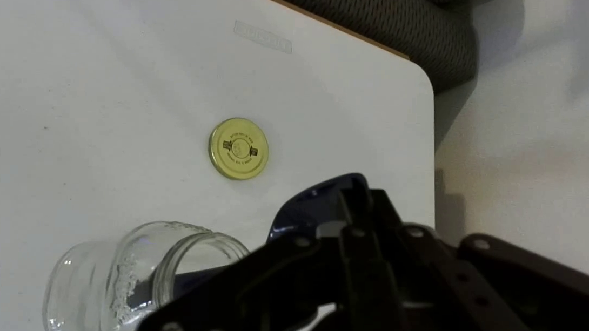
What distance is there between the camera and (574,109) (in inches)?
26.55

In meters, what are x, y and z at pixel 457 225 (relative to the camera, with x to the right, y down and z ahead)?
(0.333, 0.123, 0.808)

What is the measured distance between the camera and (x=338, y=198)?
0.533 feet

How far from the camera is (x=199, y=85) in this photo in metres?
0.41

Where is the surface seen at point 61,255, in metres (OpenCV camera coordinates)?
(-0.189, 0.073, 0.321)

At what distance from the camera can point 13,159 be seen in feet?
1.03

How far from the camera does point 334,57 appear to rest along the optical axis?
0.52m

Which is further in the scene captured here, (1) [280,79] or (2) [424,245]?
(1) [280,79]

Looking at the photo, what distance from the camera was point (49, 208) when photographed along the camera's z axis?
0.32 meters

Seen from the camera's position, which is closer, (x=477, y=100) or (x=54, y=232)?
(x=54, y=232)

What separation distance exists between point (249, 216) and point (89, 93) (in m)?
0.19

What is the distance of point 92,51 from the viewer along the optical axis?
359mm

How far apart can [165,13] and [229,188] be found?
18.8 centimetres

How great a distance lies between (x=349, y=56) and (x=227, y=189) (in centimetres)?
25.9

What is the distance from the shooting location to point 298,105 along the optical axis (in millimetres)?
478

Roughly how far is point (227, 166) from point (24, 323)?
0.21 meters

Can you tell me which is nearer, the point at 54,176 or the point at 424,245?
the point at 424,245

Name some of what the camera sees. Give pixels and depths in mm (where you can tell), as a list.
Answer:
- bowl [302, 213]
- jar [77, 299]: 319 mm
